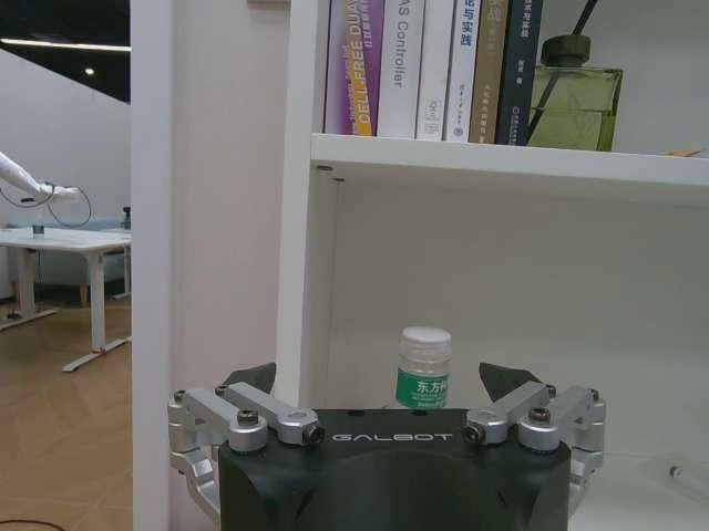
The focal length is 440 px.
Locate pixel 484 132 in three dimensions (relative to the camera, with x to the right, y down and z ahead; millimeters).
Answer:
(100, -108, 338)

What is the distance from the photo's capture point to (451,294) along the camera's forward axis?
546mm

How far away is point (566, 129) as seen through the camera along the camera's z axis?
39.7cm

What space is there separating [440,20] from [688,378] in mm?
533

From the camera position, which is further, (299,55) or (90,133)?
(90,133)

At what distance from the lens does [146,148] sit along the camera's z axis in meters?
0.531

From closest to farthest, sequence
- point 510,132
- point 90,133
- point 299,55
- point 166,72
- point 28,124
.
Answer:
1. point 299,55
2. point 510,132
3. point 166,72
4. point 28,124
5. point 90,133

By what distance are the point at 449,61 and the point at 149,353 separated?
493 millimetres

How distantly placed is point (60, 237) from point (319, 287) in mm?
2917

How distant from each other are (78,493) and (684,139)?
190.0 cm

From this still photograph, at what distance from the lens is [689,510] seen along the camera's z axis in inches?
18.48

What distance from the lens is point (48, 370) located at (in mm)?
2415

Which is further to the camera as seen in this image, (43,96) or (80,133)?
(80,133)

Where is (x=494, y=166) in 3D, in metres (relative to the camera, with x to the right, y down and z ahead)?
(0.092, -0.070, 0.290)

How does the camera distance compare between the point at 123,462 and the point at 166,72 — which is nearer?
the point at 166,72

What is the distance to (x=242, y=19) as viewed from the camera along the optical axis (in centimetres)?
51.6

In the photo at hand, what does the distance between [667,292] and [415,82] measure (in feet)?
1.401

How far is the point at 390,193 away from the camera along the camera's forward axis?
0.530m

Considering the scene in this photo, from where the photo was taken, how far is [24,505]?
4.684ft

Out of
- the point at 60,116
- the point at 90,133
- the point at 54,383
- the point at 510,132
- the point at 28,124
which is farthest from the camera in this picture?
the point at 90,133

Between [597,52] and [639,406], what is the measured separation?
0.440 metres

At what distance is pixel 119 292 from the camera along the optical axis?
402.3cm

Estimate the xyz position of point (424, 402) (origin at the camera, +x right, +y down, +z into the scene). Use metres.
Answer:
(0.053, 0.100, 0.333)
